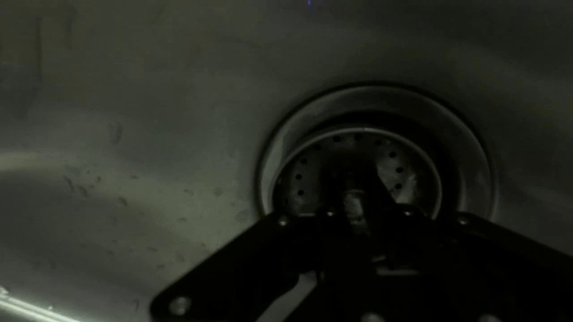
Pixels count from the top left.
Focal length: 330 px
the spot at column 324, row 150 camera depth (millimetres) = 161
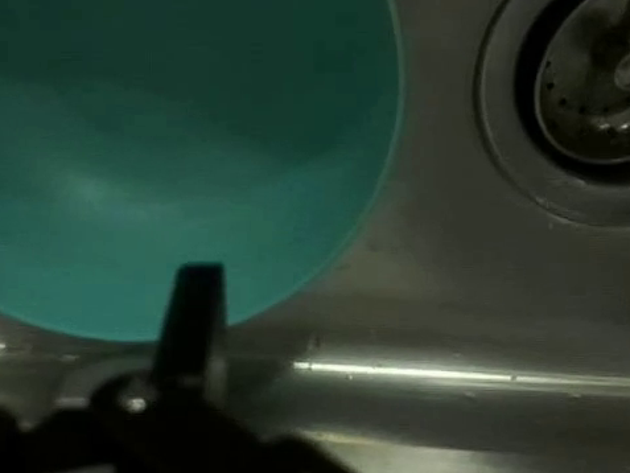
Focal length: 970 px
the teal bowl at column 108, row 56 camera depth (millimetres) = 342
